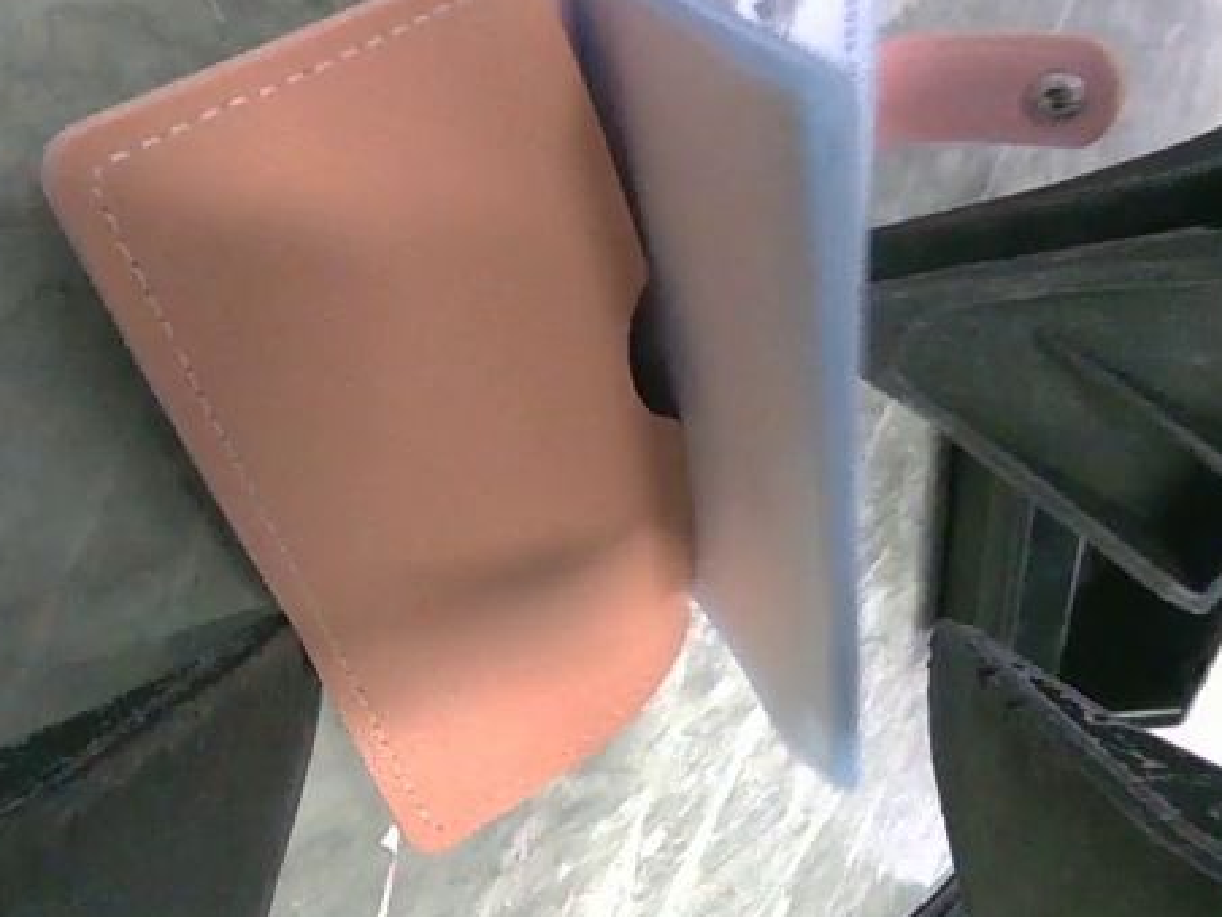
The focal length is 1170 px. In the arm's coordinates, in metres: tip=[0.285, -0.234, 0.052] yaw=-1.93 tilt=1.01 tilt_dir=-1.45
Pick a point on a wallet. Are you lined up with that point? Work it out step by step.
Wallet: pixel (347, 223)
Spot straight below the gripper: (500, 588)
Error right in the image ≈ -0.017 m
Error up in the image ≈ 0.053 m
Image right, in the arm's axes = (cos(yaw), sin(yaw)) = (cos(-1.93), sin(-1.93)) = (-0.352, -0.936)
Image up, in the arm's axes = (-sin(yaw), cos(yaw)) = (0.936, -0.352)
Move = error right * image right + error up * image up = -0.017 * (-0.352, -0.936) + 0.053 * (0.936, -0.352) = (0.056, -0.003) m
Goal = tip + move = (0.285, -0.234) + (0.056, -0.003) = (0.341, -0.237) m
Distance to move = sqrt(0.056^2 + (-0.003)^2) = 0.056 m
Lined up (within 0.02 m)? 0.056 >= 0.02, so no
